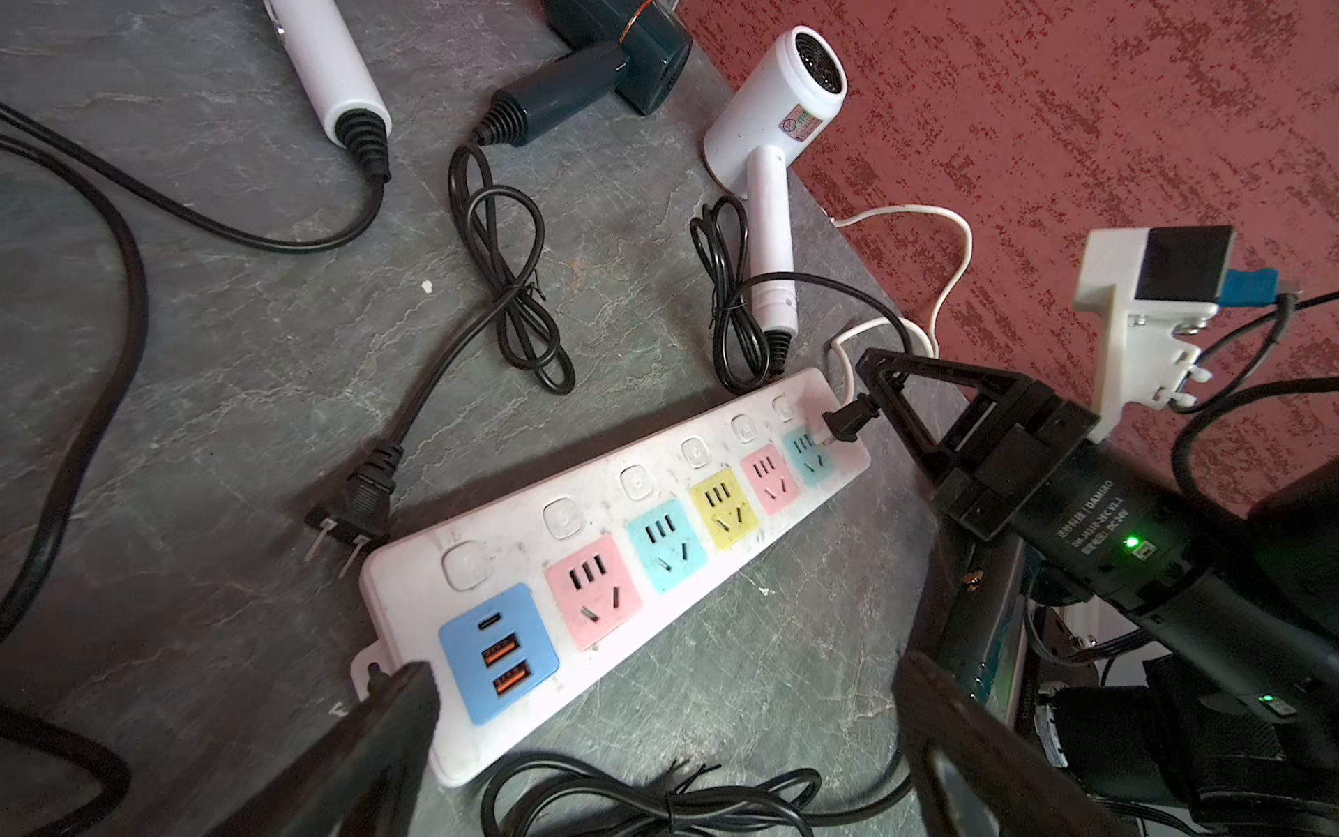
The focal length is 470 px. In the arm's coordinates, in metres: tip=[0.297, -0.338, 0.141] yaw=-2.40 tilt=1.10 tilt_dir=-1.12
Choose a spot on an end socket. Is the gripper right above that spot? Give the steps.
End socket: pixel (807, 453)
Spot straight below the gripper: (529, 701)
Offset right in the image ≈ 0.159 m
Offset up in the image ≈ 0.131 m
Image right, in the arm's axes = (cos(yaw), sin(yaw)) = (cos(-2.40), sin(-2.40)) = (-0.737, -0.675)
Image up, in the arm's axes = (-sin(yaw), cos(yaw)) = (0.675, -0.737)
Move = offset right × image right + offset up × image up = 0.159 × (-0.737, -0.675) + 0.131 × (0.675, -0.737) = (-0.029, -0.204) m
Target = tip + move = (0.297, -0.338) + (-0.029, -0.204) = (0.268, -0.542) m
Length of the move = √((-0.029)² + (-0.204)²) = 0.206 m
Lined up (within 0.02 m)? 0.206 ≥ 0.02, so no
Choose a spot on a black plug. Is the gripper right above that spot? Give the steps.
Black plug: pixel (843, 422)
Spot straight below the gripper: (529, 701)
Offset right in the image ≈ 0.165 m
Offset up in the image ≈ 0.140 m
Image right, in the arm's axes = (cos(yaw), sin(yaw)) = (cos(-2.40), sin(-2.40)) = (-0.737, -0.675)
Image up, in the arm's axes = (-sin(yaw), cos(yaw)) = (0.675, -0.737)
Move = offset right × image right + offset up × image up = 0.165 × (-0.737, -0.675) + 0.140 × (0.675, -0.737) = (-0.027, -0.215) m
Target = tip + move = (0.297, -0.338) + (-0.027, -0.215) = (0.270, -0.553) m
Length of the move = √((-0.027)² + (-0.215)²) = 0.217 m
Lined up (within 0.02 m)? 0.217 ≥ 0.02, so no
